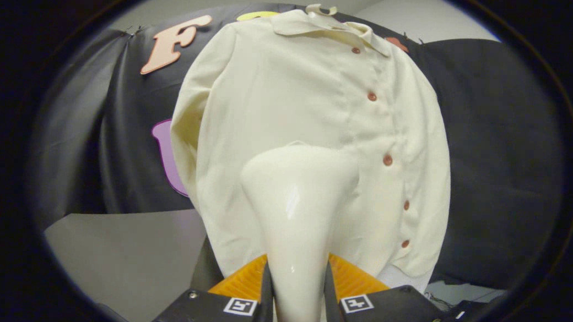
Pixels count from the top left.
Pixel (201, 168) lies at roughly 168mm from the camera.
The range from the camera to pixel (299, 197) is 113mm.
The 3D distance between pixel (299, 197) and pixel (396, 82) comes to 279mm.
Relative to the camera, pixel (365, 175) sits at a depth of 198mm.
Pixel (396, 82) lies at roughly 234mm from the camera.
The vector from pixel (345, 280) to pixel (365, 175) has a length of 145mm.
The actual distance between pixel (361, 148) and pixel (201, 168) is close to 178mm.
